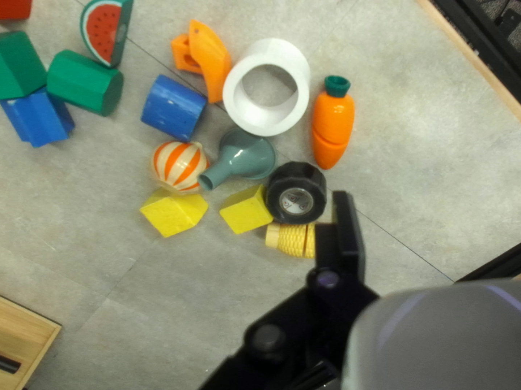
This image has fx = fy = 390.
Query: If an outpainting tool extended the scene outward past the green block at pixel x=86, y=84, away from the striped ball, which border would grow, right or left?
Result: left
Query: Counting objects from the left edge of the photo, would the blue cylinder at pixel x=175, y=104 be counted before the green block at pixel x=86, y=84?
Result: no
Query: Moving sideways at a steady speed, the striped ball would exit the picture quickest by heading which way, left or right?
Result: left
